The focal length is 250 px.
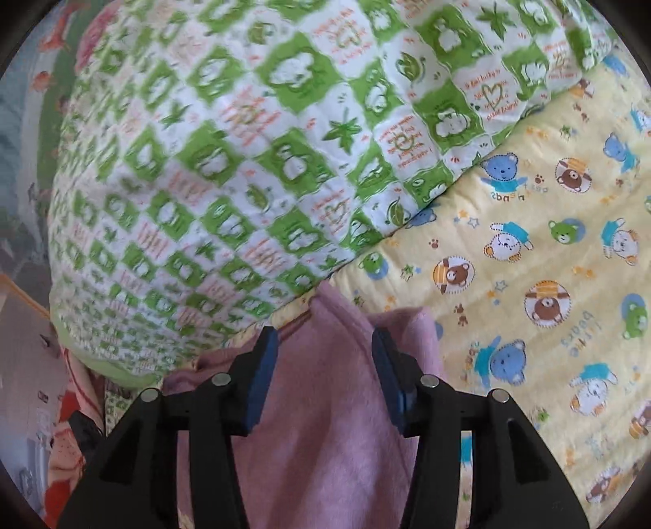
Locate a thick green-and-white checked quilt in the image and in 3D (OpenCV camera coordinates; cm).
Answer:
(244, 163), at (-5.3, -7.1, 15.1)

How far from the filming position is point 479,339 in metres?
0.13

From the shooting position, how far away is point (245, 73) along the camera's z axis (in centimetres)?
11.1

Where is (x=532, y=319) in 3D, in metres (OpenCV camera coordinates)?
(0.124, 0.029, 0.109)

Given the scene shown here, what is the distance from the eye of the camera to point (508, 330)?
119 millimetres

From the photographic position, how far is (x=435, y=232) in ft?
0.57

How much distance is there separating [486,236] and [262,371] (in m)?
0.16

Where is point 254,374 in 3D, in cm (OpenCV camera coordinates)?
(-2.4, 3.7, 8.1)

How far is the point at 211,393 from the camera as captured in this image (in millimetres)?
68

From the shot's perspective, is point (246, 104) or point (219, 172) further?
point (219, 172)

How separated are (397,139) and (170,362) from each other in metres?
0.53

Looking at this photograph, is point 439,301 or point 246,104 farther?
point 439,301

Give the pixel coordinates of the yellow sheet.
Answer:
(549, 285)

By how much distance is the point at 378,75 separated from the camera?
0.12 m

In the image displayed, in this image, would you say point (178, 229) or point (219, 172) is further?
point (178, 229)

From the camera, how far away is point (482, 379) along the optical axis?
0.12 metres

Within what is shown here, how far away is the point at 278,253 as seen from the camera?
21.5 cm

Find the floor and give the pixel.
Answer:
(25, 366)

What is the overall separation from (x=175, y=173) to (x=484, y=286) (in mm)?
232

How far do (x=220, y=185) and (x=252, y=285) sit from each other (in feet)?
0.38
